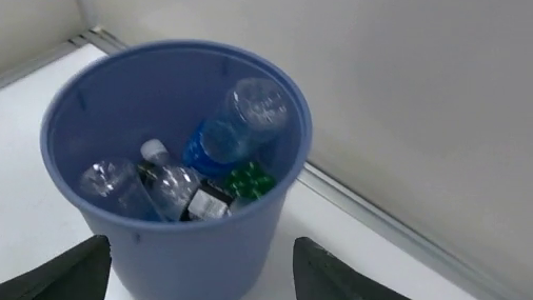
the bin at (x=185, y=247) lateral position vs fingertips = Left 0.02 meters
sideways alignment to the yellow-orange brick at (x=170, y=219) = Yellow-orange brick not visible
